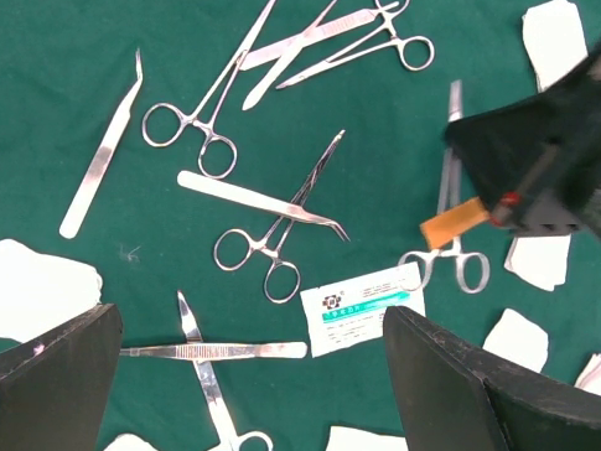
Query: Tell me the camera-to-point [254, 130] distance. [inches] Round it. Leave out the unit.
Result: 13
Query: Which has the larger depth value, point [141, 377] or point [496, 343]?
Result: point [496, 343]
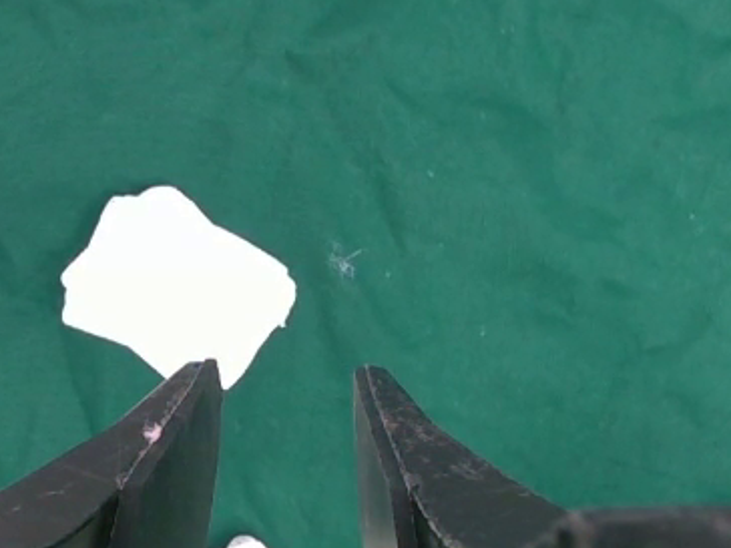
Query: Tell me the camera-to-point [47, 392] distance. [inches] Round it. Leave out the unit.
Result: 10
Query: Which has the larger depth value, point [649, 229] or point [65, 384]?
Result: point [649, 229]
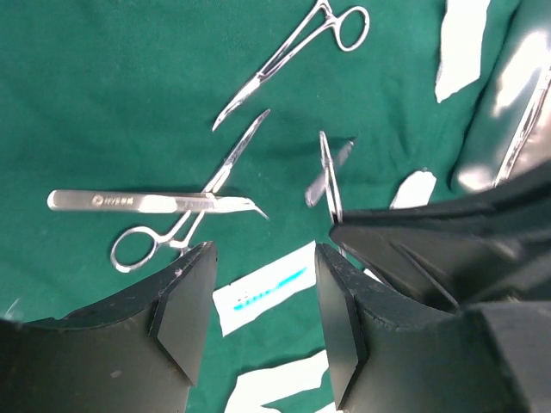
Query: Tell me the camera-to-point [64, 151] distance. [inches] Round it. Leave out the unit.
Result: 6
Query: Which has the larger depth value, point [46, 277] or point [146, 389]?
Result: point [46, 277]
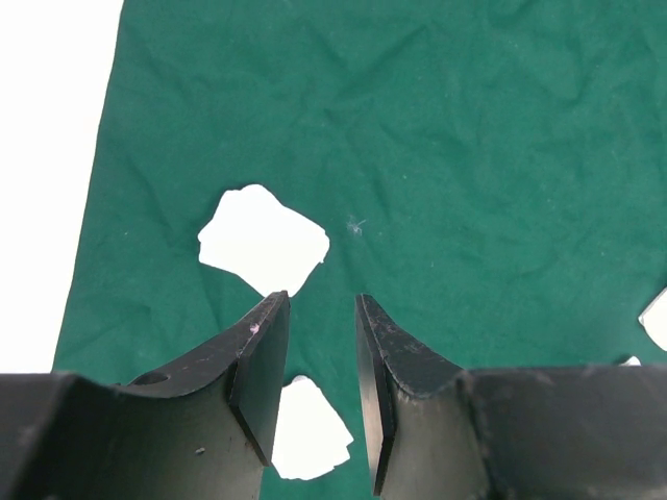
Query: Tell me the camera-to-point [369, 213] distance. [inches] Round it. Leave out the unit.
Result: 11
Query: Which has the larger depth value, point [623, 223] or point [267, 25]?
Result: point [623, 223]
